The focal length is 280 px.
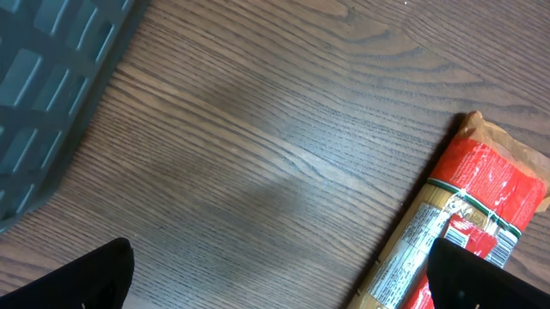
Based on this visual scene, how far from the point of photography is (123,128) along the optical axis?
21.5 cm

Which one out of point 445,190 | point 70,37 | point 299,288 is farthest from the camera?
point 299,288

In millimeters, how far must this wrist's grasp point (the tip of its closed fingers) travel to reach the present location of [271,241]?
133

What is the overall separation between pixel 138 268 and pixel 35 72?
155 millimetres

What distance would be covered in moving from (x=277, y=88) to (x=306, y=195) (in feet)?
0.29

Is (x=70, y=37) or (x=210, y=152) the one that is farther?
(x=210, y=152)

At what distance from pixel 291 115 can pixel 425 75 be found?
4.67 inches

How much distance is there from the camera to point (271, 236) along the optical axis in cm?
22.4

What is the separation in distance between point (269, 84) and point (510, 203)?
203 mm

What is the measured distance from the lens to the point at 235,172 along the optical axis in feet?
0.73

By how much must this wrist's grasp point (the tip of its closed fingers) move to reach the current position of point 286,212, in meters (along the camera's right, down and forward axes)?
(0.010, 0.012, 0.129)

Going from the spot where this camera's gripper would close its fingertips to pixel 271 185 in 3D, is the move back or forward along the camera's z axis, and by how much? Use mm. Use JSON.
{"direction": "forward", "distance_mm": 128}

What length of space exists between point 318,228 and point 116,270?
16.6 centimetres

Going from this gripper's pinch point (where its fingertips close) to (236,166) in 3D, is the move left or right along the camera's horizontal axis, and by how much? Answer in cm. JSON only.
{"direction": "left", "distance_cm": 3.0}

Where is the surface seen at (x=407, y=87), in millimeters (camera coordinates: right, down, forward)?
(110, -57, 232)

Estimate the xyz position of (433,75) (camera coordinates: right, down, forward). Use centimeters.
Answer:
(13.3, -6.7, 23.3)

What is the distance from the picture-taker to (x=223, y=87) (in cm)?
22.1

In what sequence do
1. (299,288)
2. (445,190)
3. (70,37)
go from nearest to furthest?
1. (70,37)
2. (445,190)
3. (299,288)

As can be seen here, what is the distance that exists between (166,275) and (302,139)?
0.500 feet

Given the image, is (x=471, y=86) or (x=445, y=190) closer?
(x=445, y=190)

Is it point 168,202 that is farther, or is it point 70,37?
point 168,202

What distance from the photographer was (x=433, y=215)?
0.20 m

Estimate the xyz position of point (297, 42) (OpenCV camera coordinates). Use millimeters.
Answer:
(18, -91, 225)

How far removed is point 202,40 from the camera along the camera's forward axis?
21.9cm

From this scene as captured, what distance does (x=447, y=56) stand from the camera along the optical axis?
9.23 inches

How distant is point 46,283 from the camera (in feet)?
0.21

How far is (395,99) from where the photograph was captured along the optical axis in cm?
23.1
